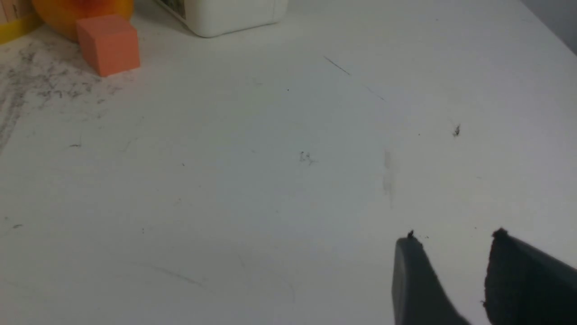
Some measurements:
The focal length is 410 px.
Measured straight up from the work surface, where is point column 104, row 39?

0.032 m

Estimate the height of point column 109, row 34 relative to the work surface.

0.035 m

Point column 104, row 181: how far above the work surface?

0.000 m

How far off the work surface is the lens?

0.209 m

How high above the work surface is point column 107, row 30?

0.035 m

